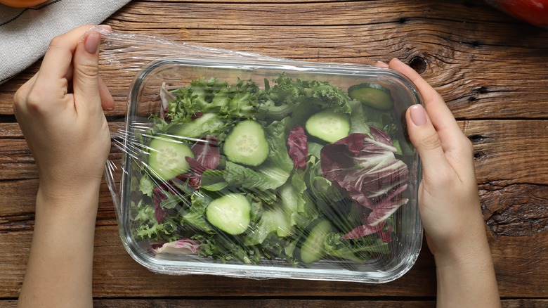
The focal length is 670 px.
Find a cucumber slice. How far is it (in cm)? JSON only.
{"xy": [246, 144], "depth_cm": 50.0}
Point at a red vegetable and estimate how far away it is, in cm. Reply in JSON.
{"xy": [367, 174], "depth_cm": 50.5}
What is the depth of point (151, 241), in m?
0.52
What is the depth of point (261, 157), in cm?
49.9
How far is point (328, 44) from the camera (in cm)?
57.9
